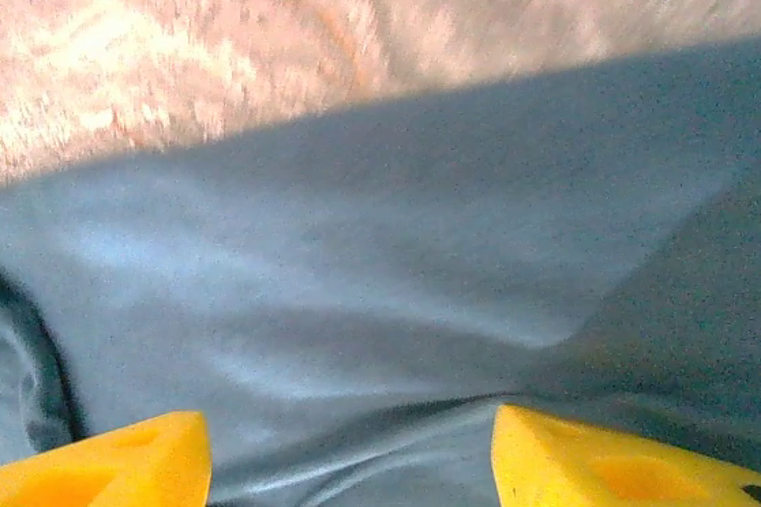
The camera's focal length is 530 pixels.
the cloth seen at (345,282) from gripper fingertips = 28 millimetres
